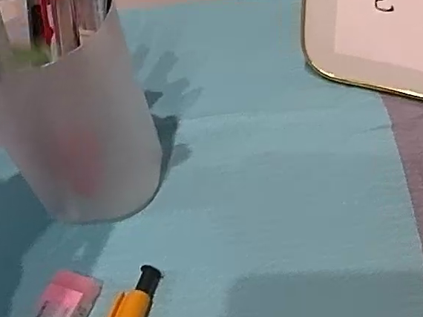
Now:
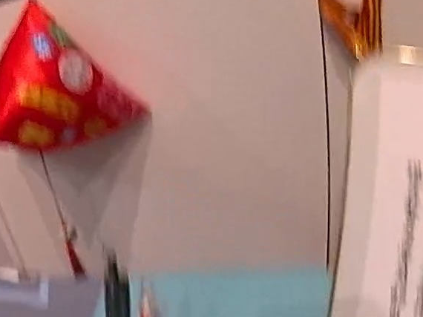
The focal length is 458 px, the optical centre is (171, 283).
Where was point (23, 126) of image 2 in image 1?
out of view
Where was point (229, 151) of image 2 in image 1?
out of view
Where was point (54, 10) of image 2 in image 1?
out of view
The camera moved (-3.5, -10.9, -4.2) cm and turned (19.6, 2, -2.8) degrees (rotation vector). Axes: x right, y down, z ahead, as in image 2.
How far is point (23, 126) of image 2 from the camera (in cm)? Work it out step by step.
Same point in image 1: out of view, so can't triangulate
Depth ≈ 45.1 cm
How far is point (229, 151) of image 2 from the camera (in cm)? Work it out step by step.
Same point in image 1: out of view, so can't triangulate
Depth ≈ 58.5 cm
